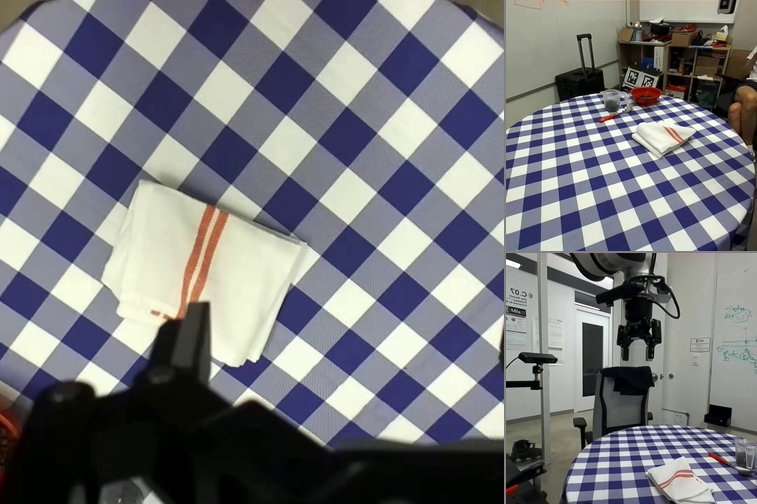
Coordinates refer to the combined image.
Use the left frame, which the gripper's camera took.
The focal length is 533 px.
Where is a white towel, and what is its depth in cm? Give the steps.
Position in the image: (250, 268)
Opposite edges: (115, 242), (279, 309)
Size in the image = √((279 − 115)² + (309 − 242)²) = 177 px
Real size ≈ 19.1 cm
Distance from the camera = focal length × real size / size in the image = 533 × 19.1 / 177 = 57.5 cm
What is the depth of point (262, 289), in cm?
58.2
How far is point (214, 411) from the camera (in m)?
0.100
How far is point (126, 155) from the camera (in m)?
0.542
